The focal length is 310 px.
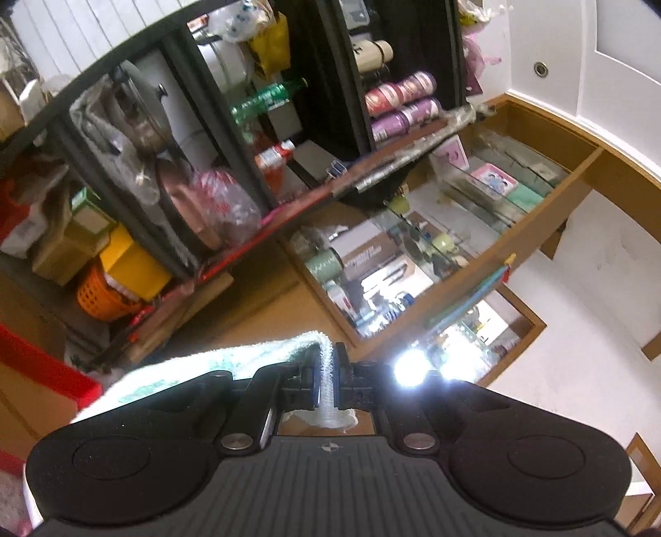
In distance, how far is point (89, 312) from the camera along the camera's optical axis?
0.68 meters

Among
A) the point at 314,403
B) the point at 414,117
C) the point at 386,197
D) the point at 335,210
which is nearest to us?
the point at 314,403

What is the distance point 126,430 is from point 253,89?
815mm

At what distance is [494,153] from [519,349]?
4.426 feet

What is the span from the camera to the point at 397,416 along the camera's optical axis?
2.73 inches

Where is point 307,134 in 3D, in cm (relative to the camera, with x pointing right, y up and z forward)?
(-7.6, 49.9, 98.6)

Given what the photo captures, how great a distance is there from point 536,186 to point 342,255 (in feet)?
3.06

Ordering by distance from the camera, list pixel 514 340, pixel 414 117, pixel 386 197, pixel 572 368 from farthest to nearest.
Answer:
pixel 514 340, pixel 572 368, pixel 386 197, pixel 414 117

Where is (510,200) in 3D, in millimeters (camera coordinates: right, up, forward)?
(689, 296, 1010)

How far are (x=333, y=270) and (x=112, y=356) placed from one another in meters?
0.75

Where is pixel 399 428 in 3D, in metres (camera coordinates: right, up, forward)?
(0.016, -0.035, 0.064)

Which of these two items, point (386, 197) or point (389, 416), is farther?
point (386, 197)

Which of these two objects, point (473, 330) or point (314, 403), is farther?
point (473, 330)

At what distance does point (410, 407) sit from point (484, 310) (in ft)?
8.10

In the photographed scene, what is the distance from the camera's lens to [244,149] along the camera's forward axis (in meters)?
0.58

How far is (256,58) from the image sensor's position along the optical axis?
1.933 ft

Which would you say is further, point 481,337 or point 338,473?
point 481,337

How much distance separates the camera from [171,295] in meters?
0.68

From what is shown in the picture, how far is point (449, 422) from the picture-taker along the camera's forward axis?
6.8cm

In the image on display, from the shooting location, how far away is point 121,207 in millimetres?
505

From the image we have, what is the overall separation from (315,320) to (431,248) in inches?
17.85

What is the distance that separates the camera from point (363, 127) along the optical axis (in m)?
0.69

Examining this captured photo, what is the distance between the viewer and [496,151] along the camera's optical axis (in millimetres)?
1300
